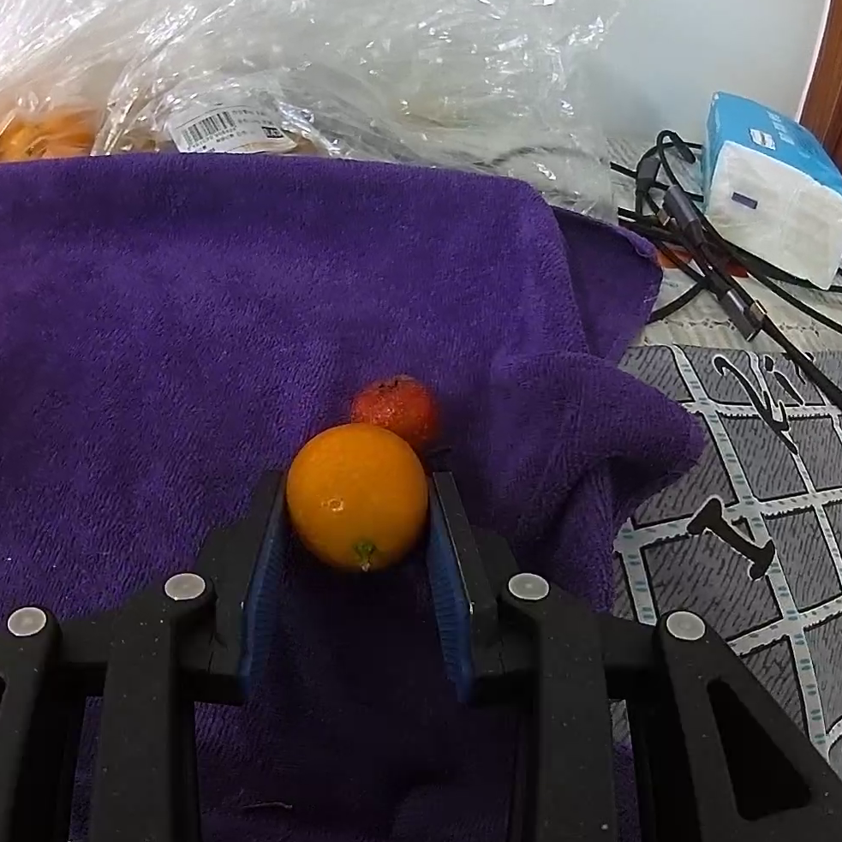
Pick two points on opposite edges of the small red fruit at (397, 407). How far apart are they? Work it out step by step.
Physical size ≈ 2.1 cm
Opposite edges: (362, 391), (439, 427)
Size in pixels = √((439 − 362)² + (427 − 391)²) = 85 px
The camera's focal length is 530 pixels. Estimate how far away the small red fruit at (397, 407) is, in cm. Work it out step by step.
Depth = focal length × physical size / size in pixels = 530 × 2.1 / 85 = 13.1 cm
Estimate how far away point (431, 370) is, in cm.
15.8
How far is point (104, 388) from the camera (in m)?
0.15
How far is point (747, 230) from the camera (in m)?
0.22
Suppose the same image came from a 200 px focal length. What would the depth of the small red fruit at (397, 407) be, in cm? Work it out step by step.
Depth = focal length × physical size / size in pixels = 200 × 2.1 / 85 = 4.9 cm
